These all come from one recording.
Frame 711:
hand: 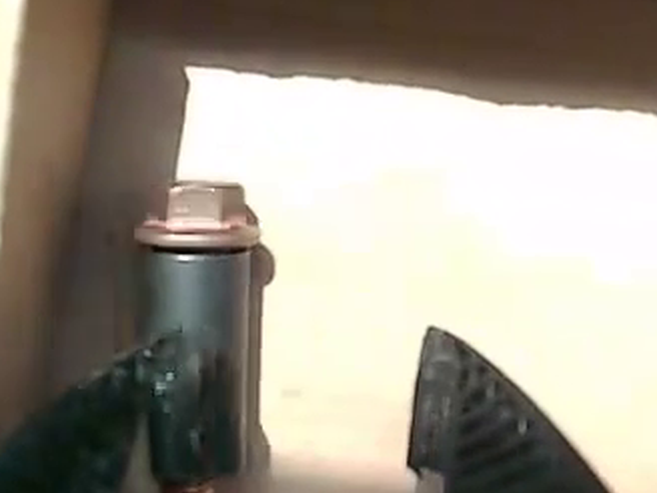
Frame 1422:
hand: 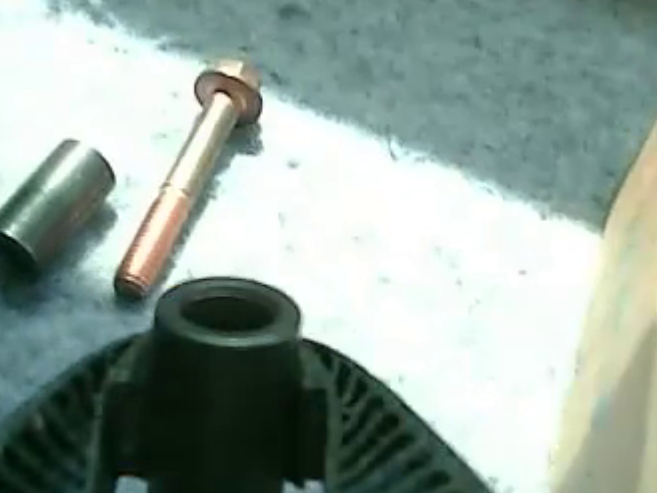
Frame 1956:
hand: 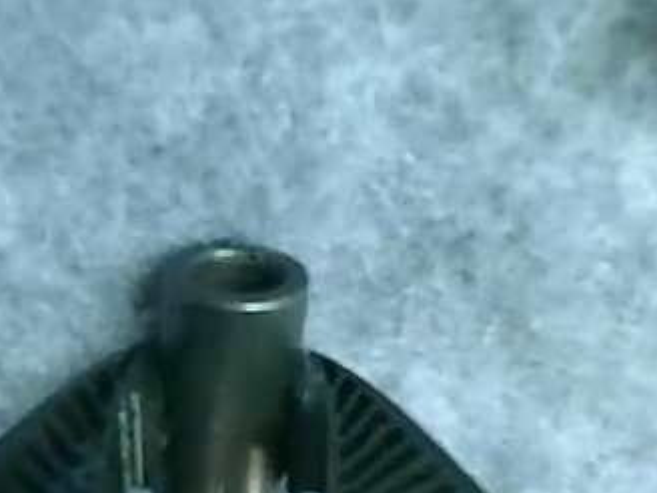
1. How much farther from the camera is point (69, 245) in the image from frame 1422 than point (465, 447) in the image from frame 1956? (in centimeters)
8.8 centimeters
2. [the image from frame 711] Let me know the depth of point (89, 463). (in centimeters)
9.9 centimeters
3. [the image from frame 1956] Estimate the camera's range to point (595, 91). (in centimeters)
10.8 centimeters
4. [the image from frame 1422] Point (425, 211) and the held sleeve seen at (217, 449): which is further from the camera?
point (425, 211)
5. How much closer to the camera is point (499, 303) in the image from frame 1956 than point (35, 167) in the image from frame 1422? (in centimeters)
11.0 centimeters
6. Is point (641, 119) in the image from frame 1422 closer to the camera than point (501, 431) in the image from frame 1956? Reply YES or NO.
NO
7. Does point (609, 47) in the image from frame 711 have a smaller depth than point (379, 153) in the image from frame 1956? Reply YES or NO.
NO
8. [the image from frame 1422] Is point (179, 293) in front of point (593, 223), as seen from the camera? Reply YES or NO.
YES
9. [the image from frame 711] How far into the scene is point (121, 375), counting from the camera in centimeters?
11.4 centimeters
